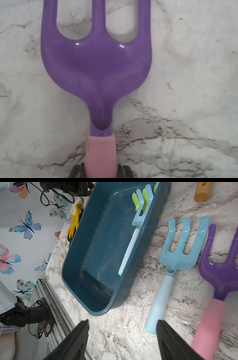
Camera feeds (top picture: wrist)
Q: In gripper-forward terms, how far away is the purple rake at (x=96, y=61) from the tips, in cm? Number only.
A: 3.7
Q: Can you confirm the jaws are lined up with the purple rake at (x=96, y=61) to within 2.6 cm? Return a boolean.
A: False
